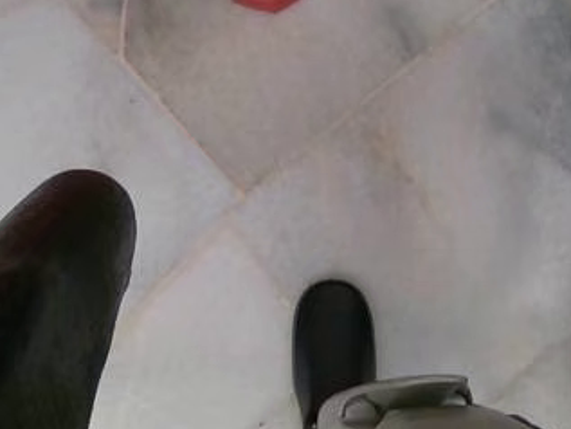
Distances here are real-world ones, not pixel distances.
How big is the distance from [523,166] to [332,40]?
0.205m

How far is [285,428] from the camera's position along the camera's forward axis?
642 mm

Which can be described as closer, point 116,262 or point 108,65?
point 116,262

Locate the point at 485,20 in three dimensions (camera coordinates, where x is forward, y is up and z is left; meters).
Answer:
(0.650, 0.176, -0.180)

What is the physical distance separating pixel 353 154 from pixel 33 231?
573 millimetres

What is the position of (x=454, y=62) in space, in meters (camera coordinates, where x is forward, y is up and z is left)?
(0.649, 0.137, -0.151)

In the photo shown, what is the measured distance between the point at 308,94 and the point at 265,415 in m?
0.286

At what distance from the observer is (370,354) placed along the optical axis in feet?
2.036

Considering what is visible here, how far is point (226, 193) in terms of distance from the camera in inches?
25.59

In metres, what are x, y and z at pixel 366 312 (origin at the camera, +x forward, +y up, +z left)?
(0.633, -0.085, -0.069)

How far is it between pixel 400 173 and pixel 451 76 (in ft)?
0.327

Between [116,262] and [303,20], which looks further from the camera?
[303,20]

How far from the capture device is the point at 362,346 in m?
0.619

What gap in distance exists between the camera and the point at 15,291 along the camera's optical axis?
74mm

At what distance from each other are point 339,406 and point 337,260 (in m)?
0.281

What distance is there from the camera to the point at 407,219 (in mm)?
645

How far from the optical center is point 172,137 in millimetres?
653

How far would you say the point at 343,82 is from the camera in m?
0.651

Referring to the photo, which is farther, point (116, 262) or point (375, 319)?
point (375, 319)

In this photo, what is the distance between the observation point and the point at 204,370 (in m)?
0.645

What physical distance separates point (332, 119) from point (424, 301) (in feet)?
0.593
